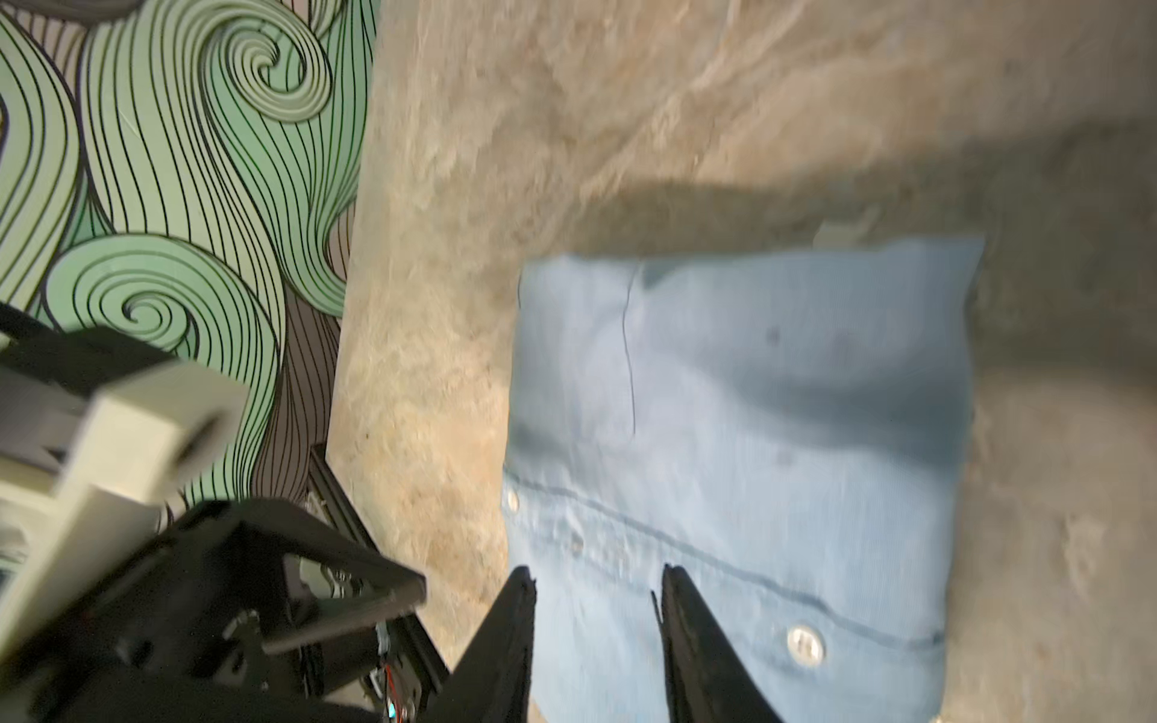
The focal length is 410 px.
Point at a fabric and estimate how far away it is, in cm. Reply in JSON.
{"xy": [741, 410], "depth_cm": 14.2}
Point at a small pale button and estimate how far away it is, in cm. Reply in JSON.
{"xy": [805, 646], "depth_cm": 13.7}
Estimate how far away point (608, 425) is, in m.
0.183
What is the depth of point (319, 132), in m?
0.520
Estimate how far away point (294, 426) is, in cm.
61.5
